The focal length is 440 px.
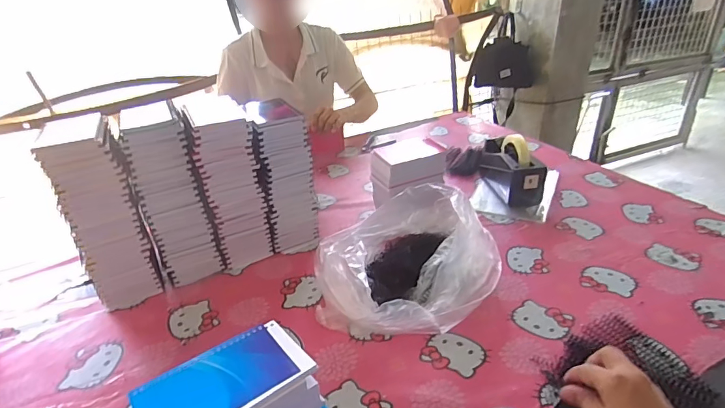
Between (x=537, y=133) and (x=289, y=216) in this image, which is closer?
(x=289, y=216)

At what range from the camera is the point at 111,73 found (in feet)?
5.237

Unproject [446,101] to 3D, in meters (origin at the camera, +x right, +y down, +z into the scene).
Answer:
(0.436, -0.534, 2.273)

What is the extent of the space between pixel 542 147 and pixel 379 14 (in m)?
1.127

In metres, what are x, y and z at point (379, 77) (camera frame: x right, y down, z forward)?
(0.082, -0.599, 2.063)

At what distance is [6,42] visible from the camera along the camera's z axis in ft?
4.670

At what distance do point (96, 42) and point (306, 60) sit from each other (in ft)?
2.614

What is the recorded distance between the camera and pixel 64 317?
72.1cm

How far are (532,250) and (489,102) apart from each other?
1.777 meters

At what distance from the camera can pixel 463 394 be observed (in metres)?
0.561

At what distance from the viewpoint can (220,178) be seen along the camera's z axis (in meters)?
0.721

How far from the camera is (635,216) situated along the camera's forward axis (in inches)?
36.28

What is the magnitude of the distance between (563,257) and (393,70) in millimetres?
1477

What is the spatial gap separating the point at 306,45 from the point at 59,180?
3.092ft

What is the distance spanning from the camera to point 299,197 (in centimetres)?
82.7

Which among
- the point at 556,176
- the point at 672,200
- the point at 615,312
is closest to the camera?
the point at 615,312

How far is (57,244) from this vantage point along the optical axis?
0.946 metres

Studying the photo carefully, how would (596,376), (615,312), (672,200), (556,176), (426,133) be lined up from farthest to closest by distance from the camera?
(426,133)
(556,176)
(672,200)
(615,312)
(596,376)

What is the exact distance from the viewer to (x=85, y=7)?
5.012ft

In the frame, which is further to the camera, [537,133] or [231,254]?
[537,133]

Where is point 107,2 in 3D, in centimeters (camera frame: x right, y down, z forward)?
(-91.3, -71.9, 156.3)

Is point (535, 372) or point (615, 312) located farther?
point (615, 312)

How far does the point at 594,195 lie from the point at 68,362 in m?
1.059
